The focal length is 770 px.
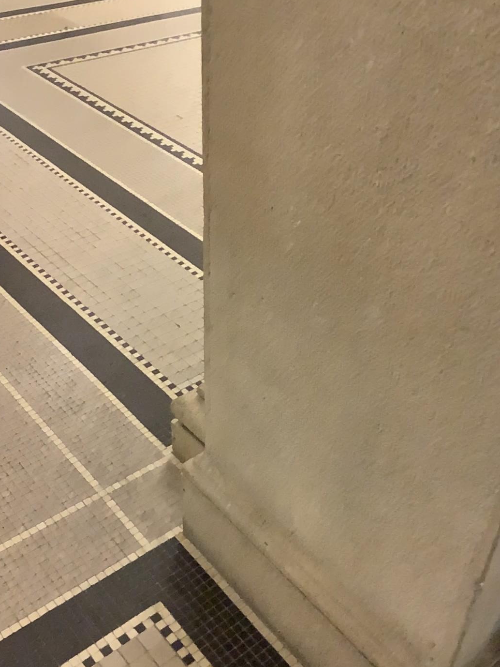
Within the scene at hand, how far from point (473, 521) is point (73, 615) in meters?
0.93

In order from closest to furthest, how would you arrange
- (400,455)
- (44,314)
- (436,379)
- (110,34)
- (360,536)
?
(436,379) → (400,455) → (360,536) → (44,314) → (110,34)

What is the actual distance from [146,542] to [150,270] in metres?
1.16

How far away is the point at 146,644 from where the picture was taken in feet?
4.98

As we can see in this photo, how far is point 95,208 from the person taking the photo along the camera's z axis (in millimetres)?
2990

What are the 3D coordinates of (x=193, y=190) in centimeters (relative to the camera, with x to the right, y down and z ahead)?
(-23, -57, 311)

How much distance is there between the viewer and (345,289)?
3.44ft

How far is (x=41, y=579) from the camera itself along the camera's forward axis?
1634mm

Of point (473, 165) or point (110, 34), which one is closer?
point (473, 165)

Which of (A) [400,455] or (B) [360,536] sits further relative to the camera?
(B) [360,536]

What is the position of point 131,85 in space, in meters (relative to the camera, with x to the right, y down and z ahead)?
(-0.62, -1.30, 4.10)

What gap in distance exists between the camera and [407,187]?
35.3 inches

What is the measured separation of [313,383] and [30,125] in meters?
2.91

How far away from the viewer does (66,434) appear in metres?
1.99

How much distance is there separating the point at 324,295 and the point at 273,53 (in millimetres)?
329

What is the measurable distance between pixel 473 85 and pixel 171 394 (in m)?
1.41

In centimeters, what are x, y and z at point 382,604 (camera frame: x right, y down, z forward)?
(22, 45, 125)

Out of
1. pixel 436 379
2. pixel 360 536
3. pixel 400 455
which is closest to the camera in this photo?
pixel 436 379

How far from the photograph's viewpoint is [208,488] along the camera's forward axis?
5.22 feet

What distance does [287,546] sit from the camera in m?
1.42

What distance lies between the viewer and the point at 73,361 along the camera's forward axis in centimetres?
223

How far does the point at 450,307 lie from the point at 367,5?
0.35 metres

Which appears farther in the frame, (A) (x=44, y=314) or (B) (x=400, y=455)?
(A) (x=44, y=314)
